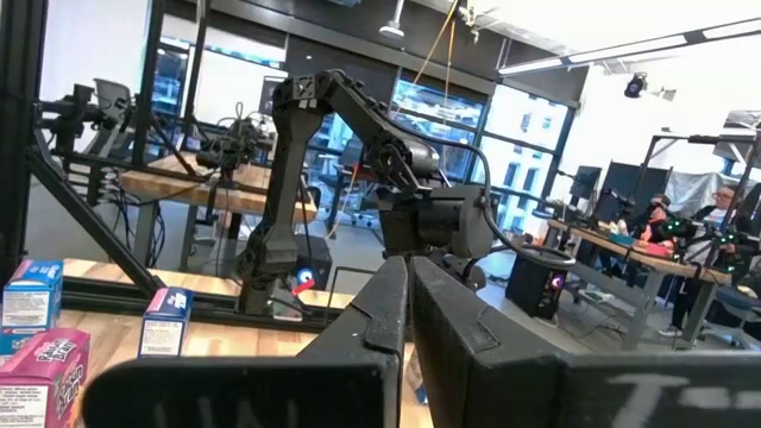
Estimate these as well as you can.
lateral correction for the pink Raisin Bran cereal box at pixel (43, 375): Left: 27.4 centimeters
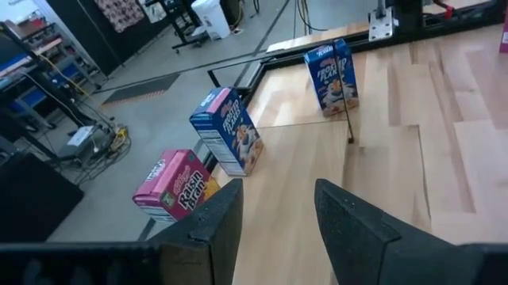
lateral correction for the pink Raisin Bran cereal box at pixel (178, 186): Left: 9.3 centimeters
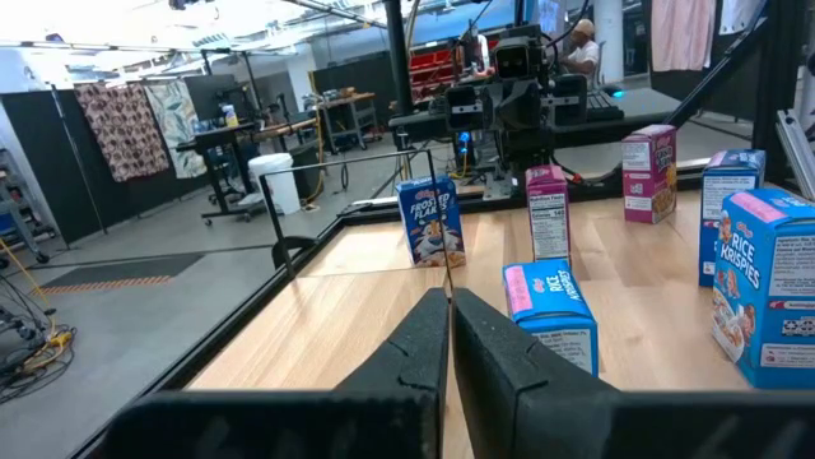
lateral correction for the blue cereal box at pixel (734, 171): Right: 27.6 centimeters
